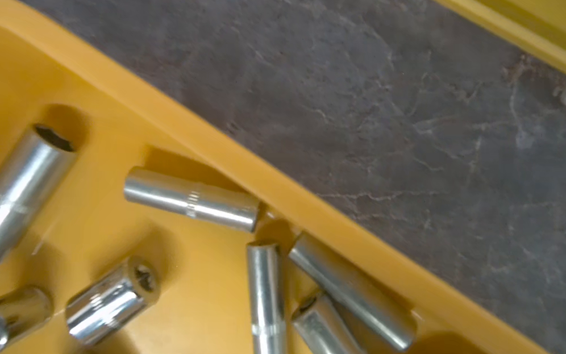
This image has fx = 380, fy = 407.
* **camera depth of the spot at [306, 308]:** 13 cm
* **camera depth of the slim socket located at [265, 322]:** 13 cm
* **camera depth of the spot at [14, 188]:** 13 cm
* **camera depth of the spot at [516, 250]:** 13 cm
